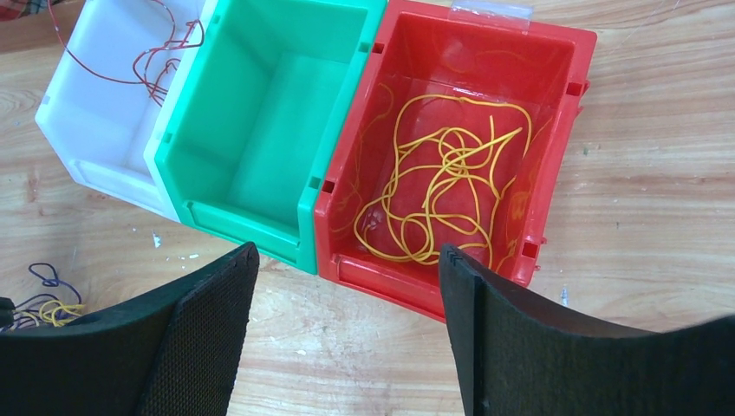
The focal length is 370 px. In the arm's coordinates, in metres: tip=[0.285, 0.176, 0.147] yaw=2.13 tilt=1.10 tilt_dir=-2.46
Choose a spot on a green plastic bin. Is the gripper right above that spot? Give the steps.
Green plastic bin: at (249, 142)
Where the gripper would land: (389, 266)
Offset right in the image ≈ -0.127 m
Offset up in the image ≈ 0.109 m
Image right, in the arm's axes = (cos(yaw), sin(yaw)) = (cos(2.13), sin(2.13)) = (-0.531, 0.848)
Image up, in the arm's axes = (-sin(yaw), cos(yaw)) = (-0.848, -0.531)
Move = offset right × image right + offset up × image up = -0.127 × (-0.531, 0.848) + 0.109 × (-0.848, -0.531) = (-0.025, -0.166) m
Target = tip + move = (0.285, 0.176) + (-0.025, -0.166) = (0.260, 0.010) m
Length of the move = √((-0.025)² + (-0.166)²) = 0.168 m
Lined up (within 0.02 m)? 0.168 ≥ 0.02, so no
